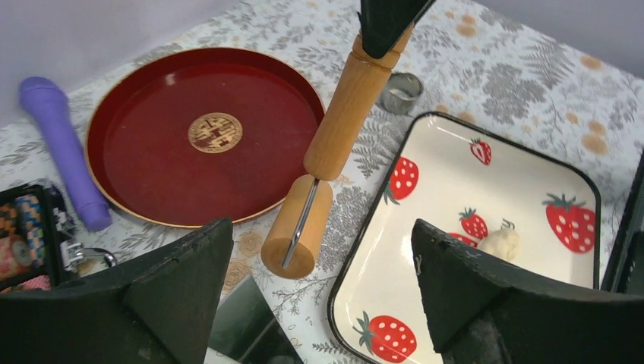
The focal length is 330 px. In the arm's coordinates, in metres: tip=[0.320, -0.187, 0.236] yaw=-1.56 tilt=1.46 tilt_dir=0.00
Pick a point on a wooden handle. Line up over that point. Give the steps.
Wooden handle: pixel (367, 71)
Going straight down, the gripper lands at: (305, 322)
Gap right in the image ≈ 0.026 m
Gap up in the image ≈ 0.093 m
Image right, in the arm's axes = (cos(yaw), sin(yaw)) = (cos(-1.56), sin(-1.56)) = (0.011, -1.000)
Image up, in the arm's axes = (-sin(yaw), cos(yaw)) = (1.000, 0.011)
Move = gap right * image right + gap up * image up = 0.026 * (0.011, -1.000) + 0.093 * (1.000, 0.011) = (0.093, -0.025) m
New position = tip + move = (0.320, -0.187) + (0.093, -0.025) = (0.413, -0.212) m
Distance to move = sqrt(0.093^2 + (-0.025)^2) = 0.096 m
Lined up to begin with (within 0.02 m)? 0.096 >= 0.02, so no
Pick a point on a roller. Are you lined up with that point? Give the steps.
Roller: pixel (294, 239)
Going straight down, the gripper lands at: (305, 322)
Gap right in the image ≈ -0.013 m
Gap up in the image ≈ 0.024 m
Image right, in the arm's axes = (cos(yaw), sin(yaw)) = (cos(-1.56), sin(-1.56)) = (0.011, -1.000)
Image up, in the arm's axes = (-sin(yaw), cos(yaw)) = (1.000, 0.011)
Move = gap right * image right + gap up * image up = -0.013 * (0.011, -1.000) + 0.024 * (1.000, 0.011) = (0.024, 0.013) m
New position = tip + move = (0.320, -0.187) + (0.024, 0.013) = (0.344, -0.174) m
Distance to move = sqrt(0.024^2 + 0.013^2) = 0.027 m
Lined up (within 0.02 m)? 0.027 >= 0.02, so no
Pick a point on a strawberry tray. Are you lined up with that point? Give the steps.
Strawberry tray: pixel (470, 182)
Going straight down, the gripper lands at: (305, 322)
Gap right in the image ≈ 0.216 m
Gap up in the image ≈ 0.180 m
Image right, in the arm's axes = (cos(yaw), sin(yaw)) = (cos(-1.56), sin(-1.56)) = (0.011, -1.000)
Image up, in the arm's axes = (-sin(yaw), cos(yaw)) = (1.000, 0.011)
Move = gap right * image right + gap up * image up = 0.216 * (0.011, -1.000) + 0.180 * (1.000, 0.011) = (0.182, -0.214) m
New position = tip + move = (0.320, -0.187) + (0.182, -0.214) = (0.502, -0.401) m
Distance to move = sqrt(0.182^2 + (-0.214)^2) = 0.281 m
Lined up (within 0.02 m)? 0.281 >= 0.02, so no
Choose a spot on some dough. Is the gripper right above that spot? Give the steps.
Dough: pixel (500, 244)
Going straight down, the gripper lands at: (305, 322)
Gap right in the image ≈ 0.213 m
Gap up in the image ≈ 0.079 m
Image right, in the arm's axes = (cos(yaw), sin(yaw)) = (cos(-1.56), sin(-1.56)) = (0.011, -1.000)
Image up, in the arm's axes = (-sin(yaw), cos(yaw)) = (1.000, 0.011)
Move = gap right * image right + gap up * image up = 0.213 * (0.011, -1.000) + 0.079 * (1.000, 0.011) = (0.081, -0.212) m
New position = tip + move = (0.320, -0.187) + (0.081, -0.212) = (0.401, -0.399) m
Distance to move = sqrt(0.081^2 + (-0.212)^2) = 0.227 m
Lined up (within 0.02 m)? 0.227 >= 0.02, so no
